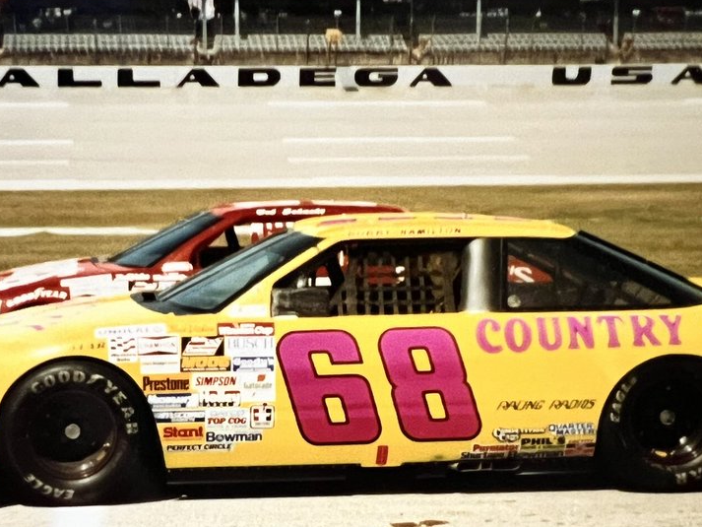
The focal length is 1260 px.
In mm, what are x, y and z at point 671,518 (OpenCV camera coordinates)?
(1474, 1171, 5748)

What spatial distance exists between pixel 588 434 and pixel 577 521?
0.49 meters

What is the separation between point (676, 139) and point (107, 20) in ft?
65.7

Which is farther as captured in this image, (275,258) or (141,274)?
(141,274)

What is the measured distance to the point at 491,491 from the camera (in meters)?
6.25

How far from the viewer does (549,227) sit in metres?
6.34

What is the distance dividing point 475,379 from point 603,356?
64 cm

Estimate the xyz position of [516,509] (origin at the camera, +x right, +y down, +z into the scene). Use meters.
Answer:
(0.78, 1.17, 5.92)

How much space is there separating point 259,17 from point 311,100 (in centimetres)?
1034

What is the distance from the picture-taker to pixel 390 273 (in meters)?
6.06

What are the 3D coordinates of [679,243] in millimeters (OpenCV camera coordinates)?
(4184, -247, 16095)

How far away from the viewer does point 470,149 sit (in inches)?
1066

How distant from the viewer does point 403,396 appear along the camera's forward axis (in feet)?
19.1

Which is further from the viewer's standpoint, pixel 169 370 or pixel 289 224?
pixel 289 224

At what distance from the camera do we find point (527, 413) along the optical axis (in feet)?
19.5

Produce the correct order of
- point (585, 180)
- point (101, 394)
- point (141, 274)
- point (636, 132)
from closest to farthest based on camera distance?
point (101, 394) < point (141, 274) < point (585, 180) < point (636, 132)

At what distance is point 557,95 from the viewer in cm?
3290

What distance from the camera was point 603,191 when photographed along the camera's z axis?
21334 millimetres

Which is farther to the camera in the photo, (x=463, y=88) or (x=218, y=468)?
(x=463, y=88)

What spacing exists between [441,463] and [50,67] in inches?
1210

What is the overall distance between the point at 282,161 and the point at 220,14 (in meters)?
17.2

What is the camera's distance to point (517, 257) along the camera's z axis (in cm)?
615

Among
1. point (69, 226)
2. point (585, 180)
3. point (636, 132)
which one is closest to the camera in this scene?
point (69, 226)
